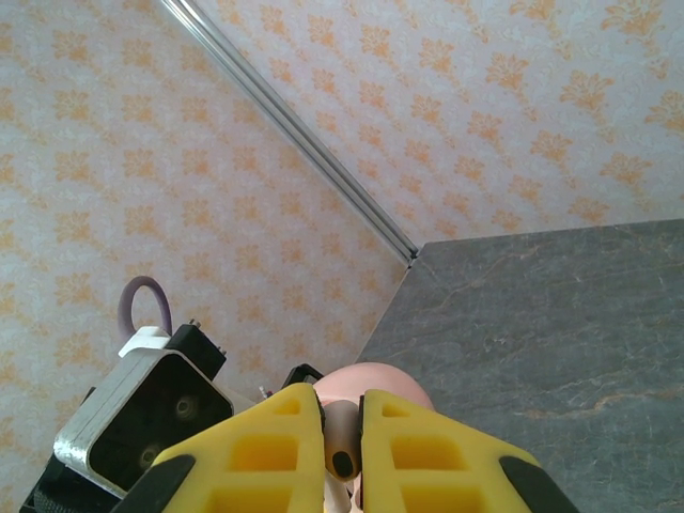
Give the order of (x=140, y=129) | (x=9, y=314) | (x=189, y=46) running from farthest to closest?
(x=189, y=46) > (x=140, y=129) > (x=9, y=314)

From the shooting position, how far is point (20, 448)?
1.932 feet

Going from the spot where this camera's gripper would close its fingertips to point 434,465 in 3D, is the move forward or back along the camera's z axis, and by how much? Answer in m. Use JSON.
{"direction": "back", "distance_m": 0.021}

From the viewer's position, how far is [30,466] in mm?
593

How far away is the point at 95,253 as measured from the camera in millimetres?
652

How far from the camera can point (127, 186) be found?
2.240 feet

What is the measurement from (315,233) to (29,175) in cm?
48.9

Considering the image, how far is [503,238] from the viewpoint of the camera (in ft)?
2.508

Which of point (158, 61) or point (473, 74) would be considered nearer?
point (473, 74)

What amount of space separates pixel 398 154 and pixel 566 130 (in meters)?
0.293

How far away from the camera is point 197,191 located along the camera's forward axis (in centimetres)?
74.6

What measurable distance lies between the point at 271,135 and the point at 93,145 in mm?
314

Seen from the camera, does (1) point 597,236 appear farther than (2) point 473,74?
Yes

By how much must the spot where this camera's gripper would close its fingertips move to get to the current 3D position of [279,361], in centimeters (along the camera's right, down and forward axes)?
(-13.1, 17.7, 72.3)

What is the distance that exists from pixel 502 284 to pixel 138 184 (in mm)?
627

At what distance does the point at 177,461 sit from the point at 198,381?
9.1 centimetres

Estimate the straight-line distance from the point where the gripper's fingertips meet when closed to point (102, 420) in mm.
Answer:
82

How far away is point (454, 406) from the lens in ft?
1.938

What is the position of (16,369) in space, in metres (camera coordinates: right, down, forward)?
(-0.471, 0.166, 0.591)

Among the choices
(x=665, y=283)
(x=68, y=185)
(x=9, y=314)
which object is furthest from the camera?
(x=68, y=185)

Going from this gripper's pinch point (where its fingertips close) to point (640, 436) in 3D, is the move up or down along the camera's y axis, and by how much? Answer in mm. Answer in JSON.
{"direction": "down", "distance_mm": 148}

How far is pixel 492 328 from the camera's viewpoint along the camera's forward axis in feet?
2.100

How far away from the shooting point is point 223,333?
2.489 ft

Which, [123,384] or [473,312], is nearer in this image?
[123,384]

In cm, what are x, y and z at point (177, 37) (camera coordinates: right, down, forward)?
(-30.0, -38.3, 73.8)

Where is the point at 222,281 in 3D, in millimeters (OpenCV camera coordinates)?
(-225, 52, 762)

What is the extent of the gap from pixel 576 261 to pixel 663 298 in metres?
0.137
